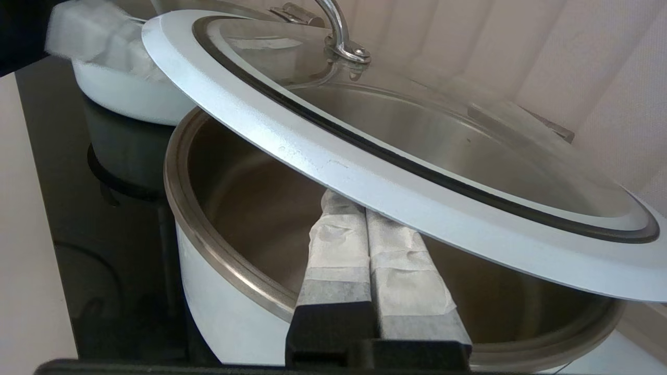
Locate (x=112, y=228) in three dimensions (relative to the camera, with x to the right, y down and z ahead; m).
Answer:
(-0.194, 0.035, 0.289)

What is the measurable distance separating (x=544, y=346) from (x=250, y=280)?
0.130 meters

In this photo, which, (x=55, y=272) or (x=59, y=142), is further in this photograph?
(x=59, y=142)

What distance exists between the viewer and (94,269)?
0.254 m

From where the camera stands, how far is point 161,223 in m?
0.304

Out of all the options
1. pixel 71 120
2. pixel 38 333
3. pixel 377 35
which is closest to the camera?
pixel 38 333

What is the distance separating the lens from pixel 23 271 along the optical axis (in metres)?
0.241

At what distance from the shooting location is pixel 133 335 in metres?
0.221

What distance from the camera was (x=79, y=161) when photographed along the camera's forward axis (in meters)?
0.352

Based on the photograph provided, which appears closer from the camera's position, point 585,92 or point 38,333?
point 38,333

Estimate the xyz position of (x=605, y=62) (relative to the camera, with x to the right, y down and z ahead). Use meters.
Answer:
(0.259, -0.122, 0.318)

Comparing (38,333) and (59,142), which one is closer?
(38,333)

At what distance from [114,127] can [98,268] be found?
0.232 m

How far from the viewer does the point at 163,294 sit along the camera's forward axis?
9.79 inches

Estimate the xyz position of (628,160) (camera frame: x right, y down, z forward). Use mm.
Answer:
(280, -28, 317)

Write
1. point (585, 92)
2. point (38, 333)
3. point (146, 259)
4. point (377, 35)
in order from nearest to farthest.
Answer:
point (38, 333) → point (146, 259) → point (585, 92) → point (377, 35)

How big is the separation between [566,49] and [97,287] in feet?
1.554

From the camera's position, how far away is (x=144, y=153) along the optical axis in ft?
1.262

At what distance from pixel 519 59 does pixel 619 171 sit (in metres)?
0.156

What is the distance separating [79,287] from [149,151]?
192 mm

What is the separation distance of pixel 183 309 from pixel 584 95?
41.5 centimetres

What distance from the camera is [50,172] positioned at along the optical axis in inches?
13.08

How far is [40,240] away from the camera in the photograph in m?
0.265
